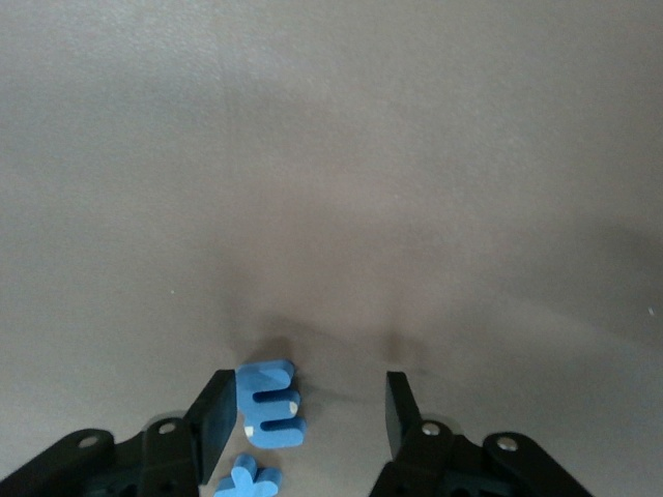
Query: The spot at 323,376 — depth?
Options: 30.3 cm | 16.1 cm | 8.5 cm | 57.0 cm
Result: 16.1 cm
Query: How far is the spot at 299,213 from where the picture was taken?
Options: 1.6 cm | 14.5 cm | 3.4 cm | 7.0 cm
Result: 14.5 cm
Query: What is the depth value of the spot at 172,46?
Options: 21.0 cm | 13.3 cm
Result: 13.3 cm
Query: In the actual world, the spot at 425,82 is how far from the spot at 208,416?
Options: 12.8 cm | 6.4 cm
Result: 12.8 cm
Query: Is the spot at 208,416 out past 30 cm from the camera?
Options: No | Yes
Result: No
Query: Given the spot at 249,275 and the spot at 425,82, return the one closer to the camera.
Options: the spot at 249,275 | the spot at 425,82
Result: the spot at 425,82
